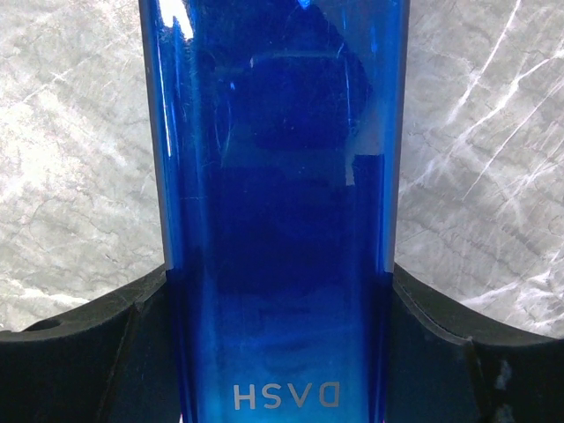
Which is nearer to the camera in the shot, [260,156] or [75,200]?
[260,156]

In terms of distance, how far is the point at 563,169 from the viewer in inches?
5.98

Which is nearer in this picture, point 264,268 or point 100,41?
point 264,268

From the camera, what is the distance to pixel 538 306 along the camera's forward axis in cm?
16.9

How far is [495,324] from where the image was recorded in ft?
0.252

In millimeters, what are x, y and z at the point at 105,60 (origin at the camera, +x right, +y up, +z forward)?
(-63, 54, 138)

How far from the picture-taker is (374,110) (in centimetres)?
8.8

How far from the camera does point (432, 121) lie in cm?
14.6

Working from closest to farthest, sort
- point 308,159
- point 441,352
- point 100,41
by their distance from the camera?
1. point 441,352
2. point 308,159
3. point 100,41

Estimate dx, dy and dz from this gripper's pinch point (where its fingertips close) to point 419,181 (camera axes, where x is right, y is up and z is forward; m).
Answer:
(0.054, 0.030, 0.003)

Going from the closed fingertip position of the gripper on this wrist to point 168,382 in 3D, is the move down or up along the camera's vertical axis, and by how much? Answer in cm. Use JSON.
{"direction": "down", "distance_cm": 3.0}

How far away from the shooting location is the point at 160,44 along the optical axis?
0.086 metres

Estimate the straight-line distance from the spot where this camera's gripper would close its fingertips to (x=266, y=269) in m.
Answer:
0.055

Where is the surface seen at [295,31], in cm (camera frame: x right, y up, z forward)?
(0.3, 3.9, 8.3)

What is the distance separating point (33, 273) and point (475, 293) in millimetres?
188

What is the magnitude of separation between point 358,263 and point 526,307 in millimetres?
122

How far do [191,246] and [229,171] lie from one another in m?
0.022

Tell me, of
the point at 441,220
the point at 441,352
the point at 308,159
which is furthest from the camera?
the point at 441,220

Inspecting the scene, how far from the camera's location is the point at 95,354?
0.072 meters

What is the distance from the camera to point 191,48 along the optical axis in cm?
8.5

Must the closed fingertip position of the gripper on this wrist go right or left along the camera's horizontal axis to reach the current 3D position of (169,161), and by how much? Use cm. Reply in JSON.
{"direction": "left", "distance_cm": 2.8}

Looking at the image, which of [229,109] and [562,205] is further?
[562,205]

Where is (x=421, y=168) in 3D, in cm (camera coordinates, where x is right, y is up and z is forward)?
(5.6, 1.7, 15.1)

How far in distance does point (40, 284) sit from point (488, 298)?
0.192 meters

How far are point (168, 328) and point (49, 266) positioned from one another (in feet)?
0.263

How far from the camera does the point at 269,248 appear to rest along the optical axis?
0.094 metres

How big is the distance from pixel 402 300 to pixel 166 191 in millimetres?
65
